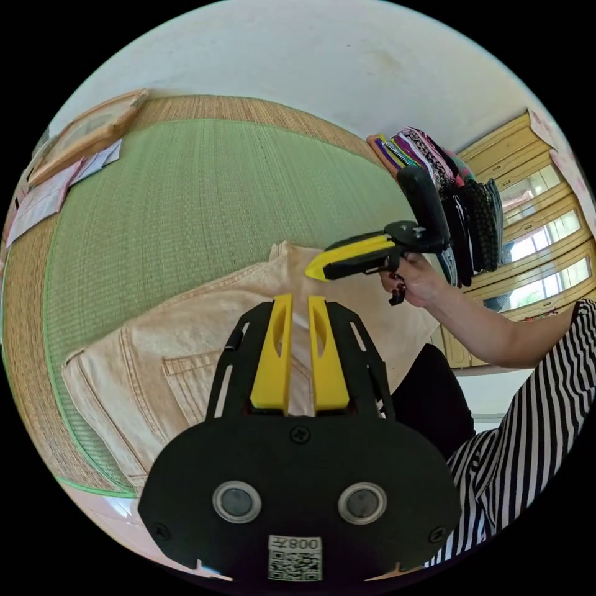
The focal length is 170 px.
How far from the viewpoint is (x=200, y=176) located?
256 mm

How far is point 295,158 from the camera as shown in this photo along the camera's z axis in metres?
0.386

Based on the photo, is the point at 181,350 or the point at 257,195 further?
the point at 257,195

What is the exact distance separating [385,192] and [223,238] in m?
0.688

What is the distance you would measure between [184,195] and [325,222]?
0.293 metres

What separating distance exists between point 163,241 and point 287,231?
21.7 centimetres

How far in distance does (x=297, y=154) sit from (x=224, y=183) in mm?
262

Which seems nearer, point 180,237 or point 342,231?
point 180,237

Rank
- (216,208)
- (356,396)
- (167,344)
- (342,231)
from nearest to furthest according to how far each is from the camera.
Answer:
(356,396) < (167,344) < (216,208) < (342,231)

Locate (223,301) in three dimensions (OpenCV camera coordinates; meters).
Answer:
(-0.104, -0.005, 0.219)

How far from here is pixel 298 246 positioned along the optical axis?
0.994ft

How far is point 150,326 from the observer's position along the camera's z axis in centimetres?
16.8

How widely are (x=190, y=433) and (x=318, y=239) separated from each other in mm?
358

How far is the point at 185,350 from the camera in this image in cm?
18.0

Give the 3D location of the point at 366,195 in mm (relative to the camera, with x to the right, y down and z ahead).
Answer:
(219, -370, 504)

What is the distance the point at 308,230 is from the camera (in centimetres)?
34.0

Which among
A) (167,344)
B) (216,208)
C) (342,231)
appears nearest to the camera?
(167,344)

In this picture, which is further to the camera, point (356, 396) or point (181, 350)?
point (181, 350)

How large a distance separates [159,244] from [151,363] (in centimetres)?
17.4

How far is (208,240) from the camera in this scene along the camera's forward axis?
245 millimetres

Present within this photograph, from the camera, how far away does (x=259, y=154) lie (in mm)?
333

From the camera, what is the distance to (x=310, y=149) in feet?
1.423

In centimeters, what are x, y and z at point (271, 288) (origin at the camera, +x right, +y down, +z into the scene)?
(-4.4, -2.4, 25.4)
